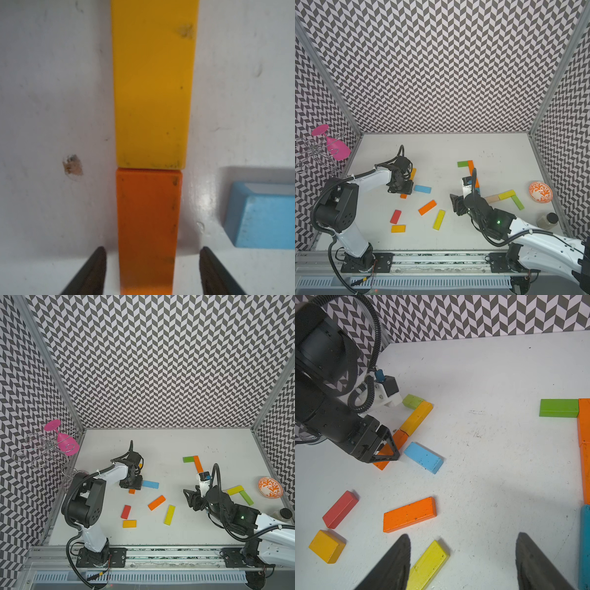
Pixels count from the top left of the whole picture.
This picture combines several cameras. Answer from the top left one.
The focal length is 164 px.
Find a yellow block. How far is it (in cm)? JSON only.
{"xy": [152, 83], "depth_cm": 6.0}
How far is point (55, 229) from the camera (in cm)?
9.3
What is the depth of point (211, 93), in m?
0.072
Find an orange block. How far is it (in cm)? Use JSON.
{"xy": [147, 217], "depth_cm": 7.4}
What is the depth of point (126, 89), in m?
0.060
